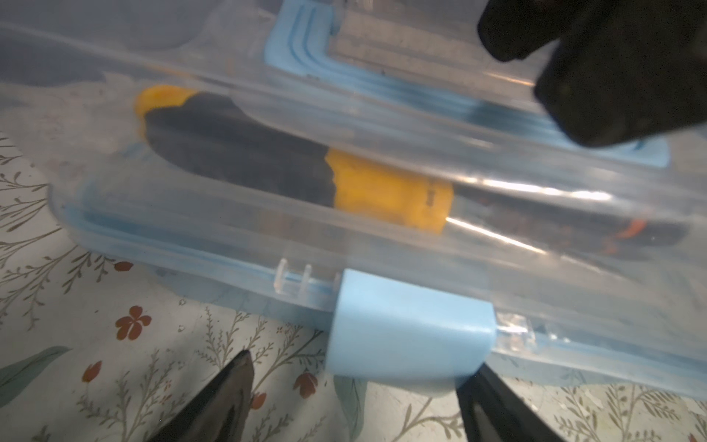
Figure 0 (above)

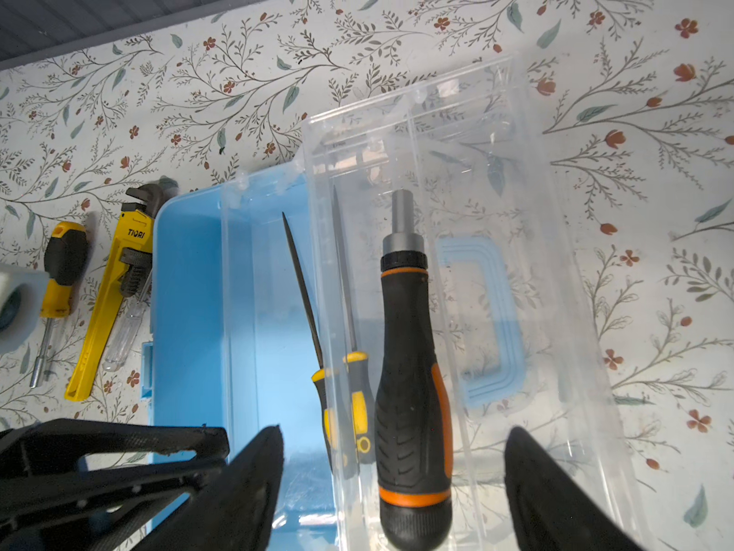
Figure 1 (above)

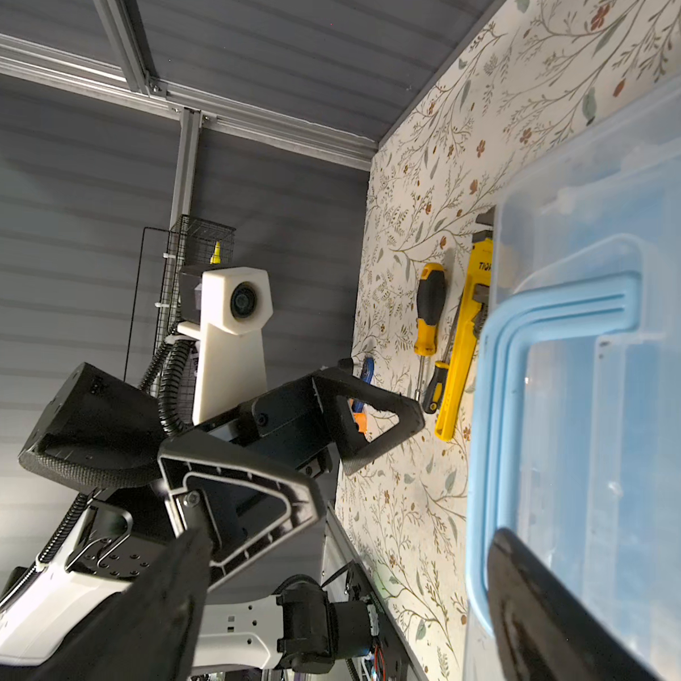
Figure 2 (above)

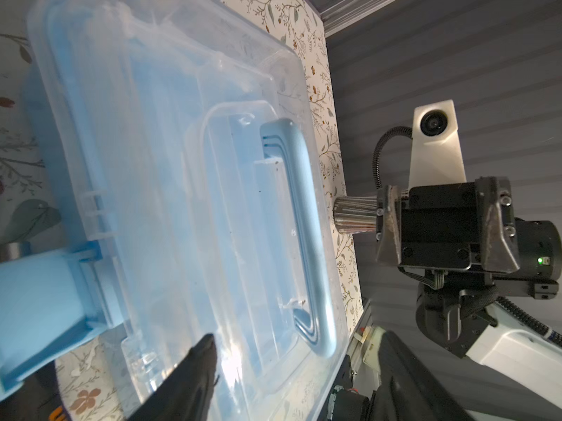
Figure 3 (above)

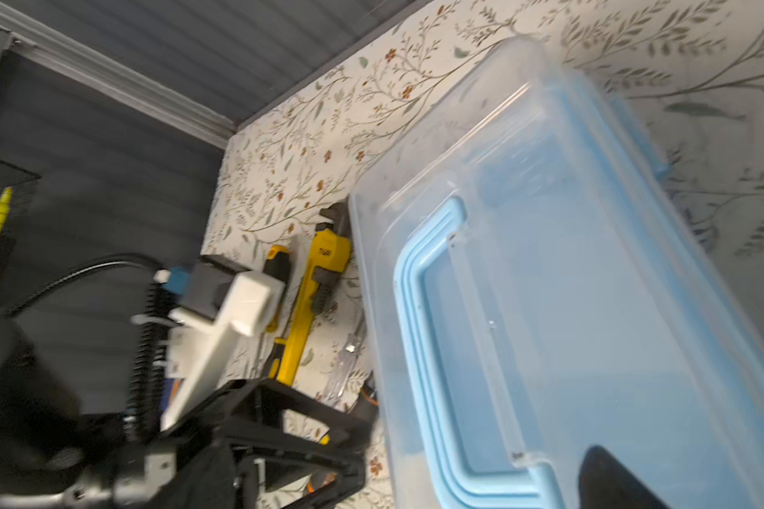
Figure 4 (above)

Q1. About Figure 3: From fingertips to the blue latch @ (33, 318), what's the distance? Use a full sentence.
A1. The gap between the jaw tips and the blue latch @ (33, 318) is about 12.6 centimetres.

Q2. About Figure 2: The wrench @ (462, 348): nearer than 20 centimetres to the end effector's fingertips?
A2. No

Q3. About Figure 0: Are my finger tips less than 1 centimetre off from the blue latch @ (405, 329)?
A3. No

